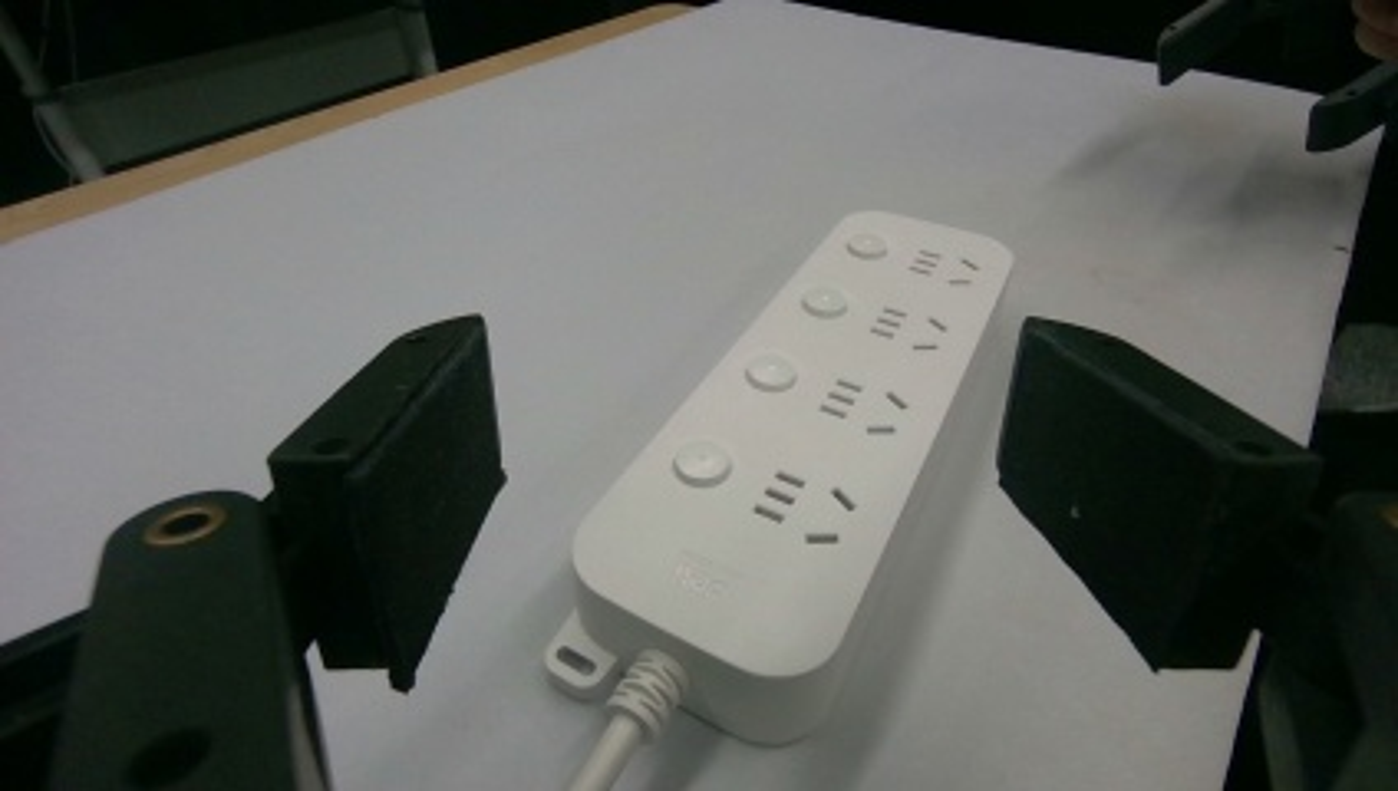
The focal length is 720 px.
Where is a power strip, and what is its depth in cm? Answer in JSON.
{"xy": [736, 535], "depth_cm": 17.1}
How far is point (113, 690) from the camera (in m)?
0.051
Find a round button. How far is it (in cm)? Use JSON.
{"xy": [700, 459], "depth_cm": 18.6}
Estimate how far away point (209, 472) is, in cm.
23.1
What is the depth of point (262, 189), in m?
0.397
